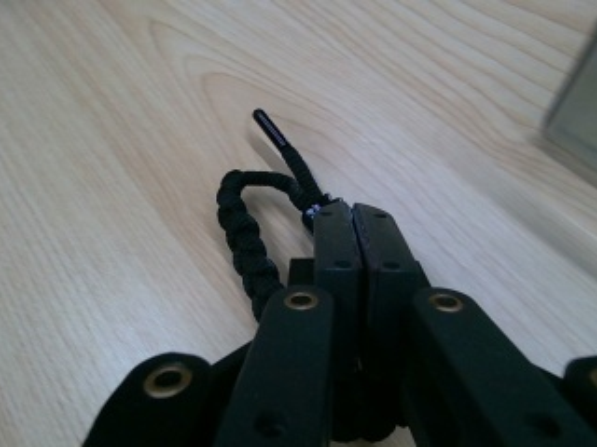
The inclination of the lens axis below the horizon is 61 deg.
